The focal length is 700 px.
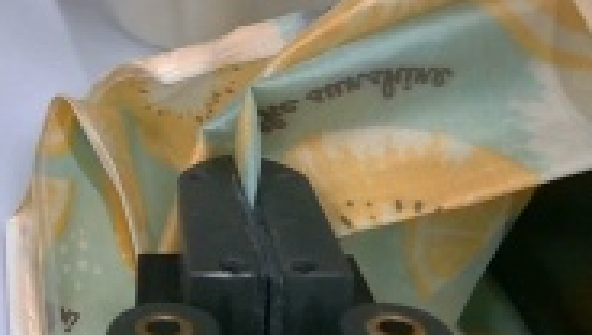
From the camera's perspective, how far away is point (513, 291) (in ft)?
0.486

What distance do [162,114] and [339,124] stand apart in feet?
0.100

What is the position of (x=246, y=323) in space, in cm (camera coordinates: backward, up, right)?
(-7.9, -1.8, -0.6)

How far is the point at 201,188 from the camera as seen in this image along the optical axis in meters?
0.096

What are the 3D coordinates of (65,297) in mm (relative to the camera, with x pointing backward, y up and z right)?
(-117, -23, -40)

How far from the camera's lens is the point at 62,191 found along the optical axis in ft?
0.409

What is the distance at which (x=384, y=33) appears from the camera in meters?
0.099

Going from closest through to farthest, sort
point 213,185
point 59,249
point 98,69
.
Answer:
point 213,185
point 59,249
point 98,69

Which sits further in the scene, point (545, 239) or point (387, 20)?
point (545, 239)

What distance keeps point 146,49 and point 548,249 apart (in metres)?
0.105

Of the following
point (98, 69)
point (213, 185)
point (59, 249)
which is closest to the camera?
point (213, 185)

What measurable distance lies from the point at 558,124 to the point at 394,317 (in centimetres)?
4.4

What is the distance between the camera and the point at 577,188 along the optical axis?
11.7 cm

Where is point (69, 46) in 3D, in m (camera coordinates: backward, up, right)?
(-0.178, 0.032, -0.060)

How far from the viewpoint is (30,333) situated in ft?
0.442

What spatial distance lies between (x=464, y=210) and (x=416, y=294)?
0.054 ft

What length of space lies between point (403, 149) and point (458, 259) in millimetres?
26

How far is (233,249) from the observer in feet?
0.273

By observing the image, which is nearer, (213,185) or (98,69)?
(213,185)

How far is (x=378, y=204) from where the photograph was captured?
3.91 inches

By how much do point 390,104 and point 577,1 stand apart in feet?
0.113

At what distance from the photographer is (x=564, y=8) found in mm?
113

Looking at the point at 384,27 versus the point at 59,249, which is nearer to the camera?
the point at 384,27
